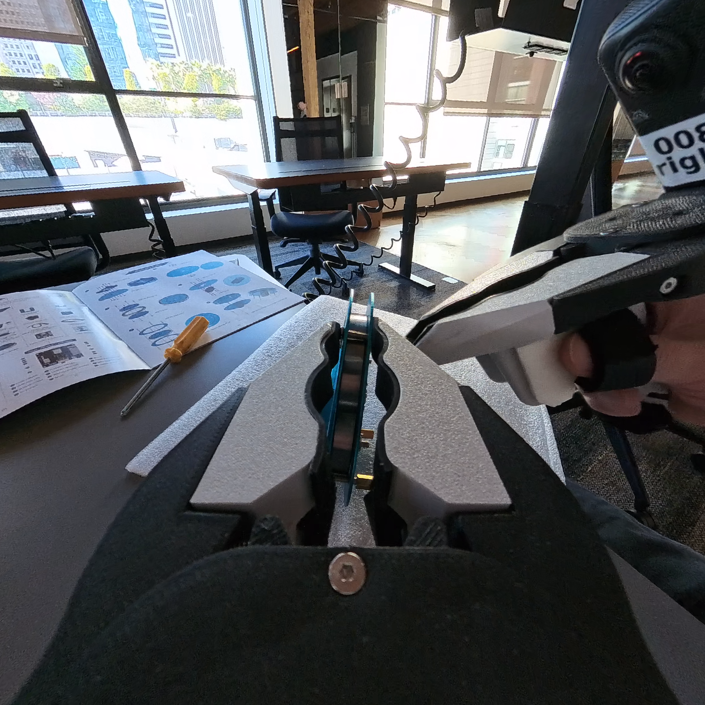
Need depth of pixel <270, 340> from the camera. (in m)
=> 0.349
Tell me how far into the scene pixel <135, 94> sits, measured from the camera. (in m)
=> 2.515
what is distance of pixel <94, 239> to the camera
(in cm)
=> 147.8
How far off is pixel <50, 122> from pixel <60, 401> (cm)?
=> 331.7
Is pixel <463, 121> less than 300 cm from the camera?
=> nope
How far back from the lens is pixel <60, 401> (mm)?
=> 282
